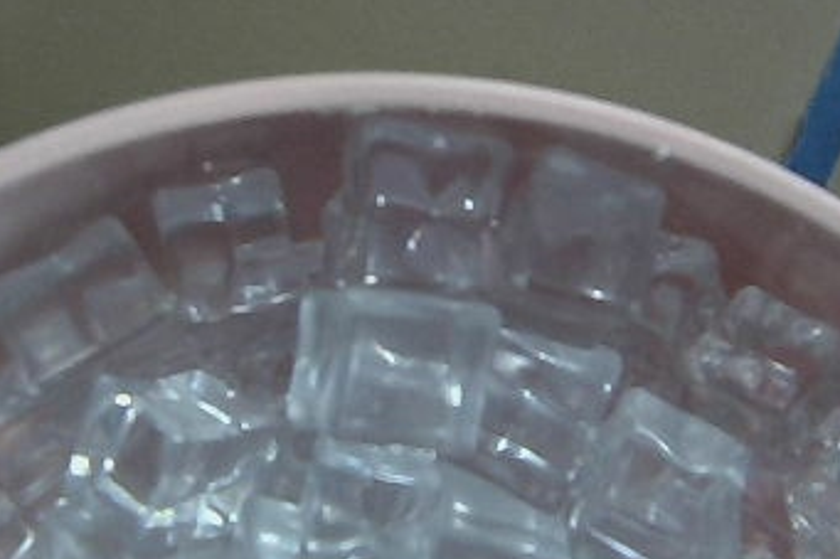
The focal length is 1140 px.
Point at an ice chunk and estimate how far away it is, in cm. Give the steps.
Position in the image: (390, 360)
Endpoints: (297, 355), (480, 380)
Apparent size = sqrt((480 - 297)^2 + (380 - 355)^2) = 185 px
Physical size ≈ 2.7 cm
Distance = focal length * physical size / apparent size = 1140 * 2.7 / 185 = 16.6 cm
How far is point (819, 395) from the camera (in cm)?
17.7
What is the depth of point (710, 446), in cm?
18.1
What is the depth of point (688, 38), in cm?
21.9
